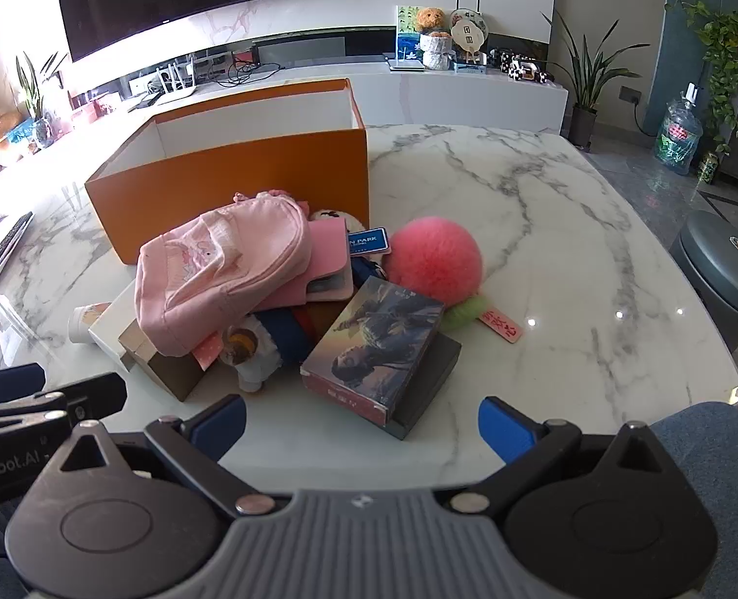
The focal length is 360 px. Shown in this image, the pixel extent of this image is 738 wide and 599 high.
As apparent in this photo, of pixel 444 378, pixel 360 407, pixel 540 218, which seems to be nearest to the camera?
pixel 360 407

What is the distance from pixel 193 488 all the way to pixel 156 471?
2.3 centimetres

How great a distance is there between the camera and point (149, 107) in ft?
4.216

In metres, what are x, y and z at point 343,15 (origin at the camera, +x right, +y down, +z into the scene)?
(-0.110, -1.286, 1.279)

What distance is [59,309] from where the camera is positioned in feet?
1.063

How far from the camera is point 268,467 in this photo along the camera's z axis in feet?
0.724

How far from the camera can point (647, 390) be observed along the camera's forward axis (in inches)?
9.62

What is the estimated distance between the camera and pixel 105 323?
0.820ft

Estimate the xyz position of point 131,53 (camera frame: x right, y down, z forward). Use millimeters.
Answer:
(-1192, -1266, 1231)

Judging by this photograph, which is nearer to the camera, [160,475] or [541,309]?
[160,475]

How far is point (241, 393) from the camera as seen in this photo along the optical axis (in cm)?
25.8

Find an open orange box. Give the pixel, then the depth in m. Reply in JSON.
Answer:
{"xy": [233, 174], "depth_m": 0.310}

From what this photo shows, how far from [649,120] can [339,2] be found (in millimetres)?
1888

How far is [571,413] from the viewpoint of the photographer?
0.239 metres

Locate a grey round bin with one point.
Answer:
(726, 272)

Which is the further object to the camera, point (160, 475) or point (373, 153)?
point (373, 153)

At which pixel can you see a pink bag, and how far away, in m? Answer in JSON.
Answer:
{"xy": [224, 272], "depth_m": 0.199}

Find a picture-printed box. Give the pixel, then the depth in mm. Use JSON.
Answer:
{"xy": [374, 344], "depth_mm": 216}

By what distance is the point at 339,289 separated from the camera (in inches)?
9.53

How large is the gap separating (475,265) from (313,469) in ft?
0.614

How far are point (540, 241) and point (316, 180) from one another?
25.0 centimetres

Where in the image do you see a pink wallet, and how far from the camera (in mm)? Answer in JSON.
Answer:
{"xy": [327, 267], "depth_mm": 232}

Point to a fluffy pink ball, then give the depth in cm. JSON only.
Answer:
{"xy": [435, 256], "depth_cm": 26.2}
